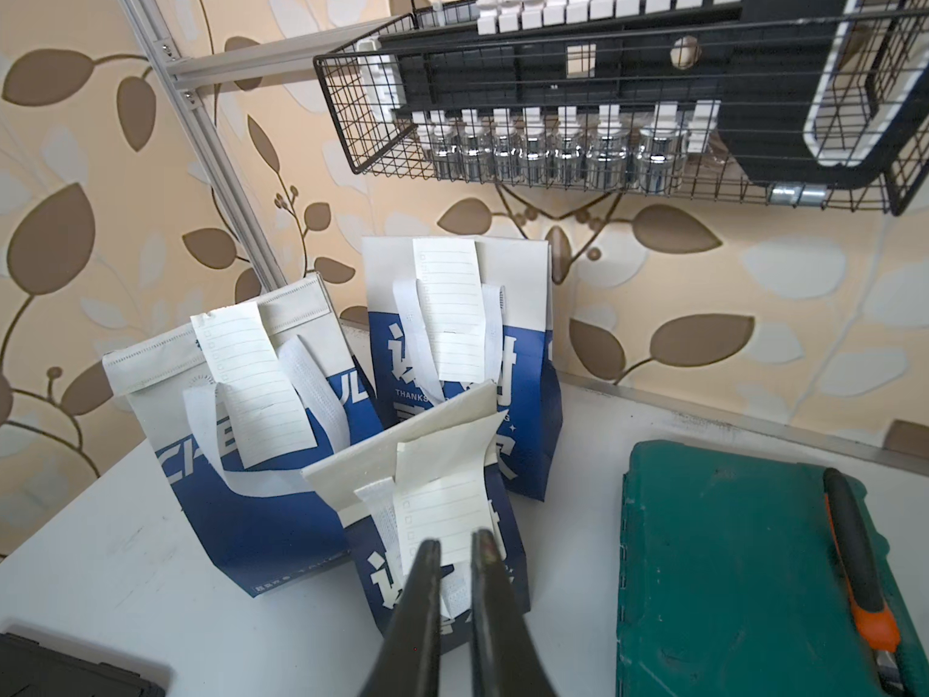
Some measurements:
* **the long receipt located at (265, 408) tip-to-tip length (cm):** 14.0
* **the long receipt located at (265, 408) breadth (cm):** 6.2
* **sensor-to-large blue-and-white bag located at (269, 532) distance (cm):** 40.3
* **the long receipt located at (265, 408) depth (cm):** 38.6
